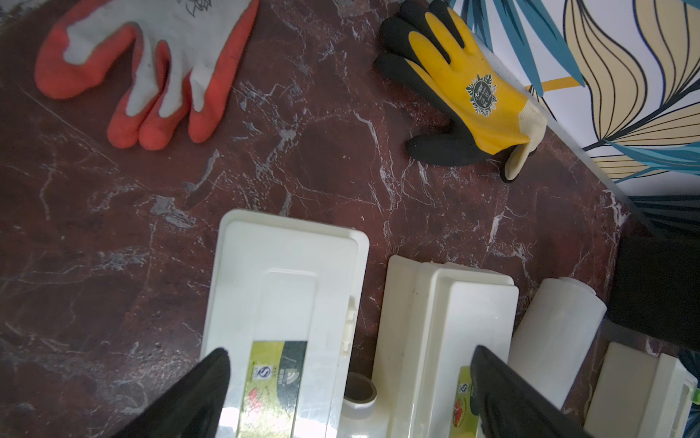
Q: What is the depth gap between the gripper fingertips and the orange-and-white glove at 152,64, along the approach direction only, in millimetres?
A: I'd say 129 millimetres.
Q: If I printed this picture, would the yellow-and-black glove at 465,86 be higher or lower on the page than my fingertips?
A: In the picture, the yellow-and-black glove at 465,86 appears higher than the fingertips.
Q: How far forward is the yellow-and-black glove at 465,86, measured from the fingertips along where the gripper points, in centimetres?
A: About 22.6 centimetres.
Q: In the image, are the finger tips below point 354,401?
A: No.
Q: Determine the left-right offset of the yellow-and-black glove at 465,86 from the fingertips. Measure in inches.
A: 4.8 inches to the right to line up with the yellow-and-black glove at 465,86.
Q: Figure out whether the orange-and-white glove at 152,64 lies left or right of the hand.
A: Left, no doubt.
